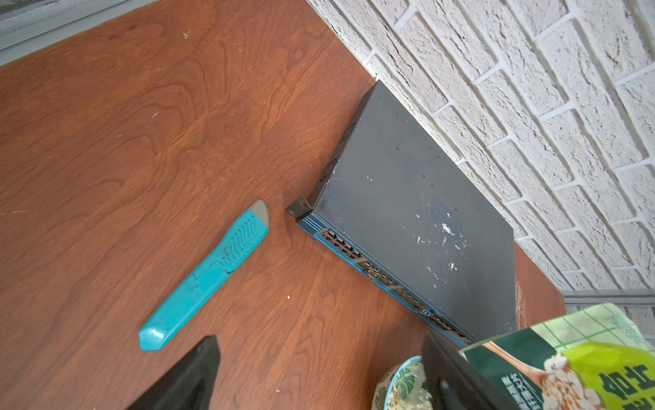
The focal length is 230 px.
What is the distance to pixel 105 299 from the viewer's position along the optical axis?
0.188 meters

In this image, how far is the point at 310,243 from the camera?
0.298m

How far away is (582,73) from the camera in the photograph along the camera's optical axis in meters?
0.366

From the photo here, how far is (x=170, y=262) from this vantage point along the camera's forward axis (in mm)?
217

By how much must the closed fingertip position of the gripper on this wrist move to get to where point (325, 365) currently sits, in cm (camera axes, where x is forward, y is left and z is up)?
(17.1, -0.3, -11.7)

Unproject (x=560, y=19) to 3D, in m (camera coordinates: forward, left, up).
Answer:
(0.338, -0.350, 0.264)

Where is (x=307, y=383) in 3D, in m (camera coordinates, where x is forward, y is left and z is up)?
(0.251, 0.016, -0.176)

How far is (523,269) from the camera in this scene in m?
0.590

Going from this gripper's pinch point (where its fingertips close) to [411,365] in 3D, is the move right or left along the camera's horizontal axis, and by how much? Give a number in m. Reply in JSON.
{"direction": "right", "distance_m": 0.104}

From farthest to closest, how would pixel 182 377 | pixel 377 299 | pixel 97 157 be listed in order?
pixel 377 299
pixel 97 157
pixel 182 377

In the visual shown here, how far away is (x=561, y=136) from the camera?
17.13 inches

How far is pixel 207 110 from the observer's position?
10.82 inches

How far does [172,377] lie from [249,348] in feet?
0.598

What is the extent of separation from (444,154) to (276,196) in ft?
1.125

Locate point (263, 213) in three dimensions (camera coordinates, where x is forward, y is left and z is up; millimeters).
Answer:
(263, 68, -2)

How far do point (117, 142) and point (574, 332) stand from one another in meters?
0.480

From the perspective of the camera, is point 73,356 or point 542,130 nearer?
point 73,356

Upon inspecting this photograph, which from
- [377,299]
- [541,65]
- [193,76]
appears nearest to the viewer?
[193,76]

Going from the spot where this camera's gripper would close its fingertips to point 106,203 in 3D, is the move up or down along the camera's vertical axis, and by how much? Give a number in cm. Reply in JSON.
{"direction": "up", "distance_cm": 5.8}

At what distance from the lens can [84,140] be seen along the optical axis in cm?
20.9

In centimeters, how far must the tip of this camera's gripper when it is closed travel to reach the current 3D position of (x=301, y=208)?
18.8

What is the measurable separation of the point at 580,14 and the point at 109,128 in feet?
2.006

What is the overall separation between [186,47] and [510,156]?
620mm

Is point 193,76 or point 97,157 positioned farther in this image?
point 193,76

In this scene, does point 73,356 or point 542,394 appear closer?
point 73,356

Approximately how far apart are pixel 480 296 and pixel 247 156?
16.41 inches

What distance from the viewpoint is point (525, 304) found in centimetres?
54.9
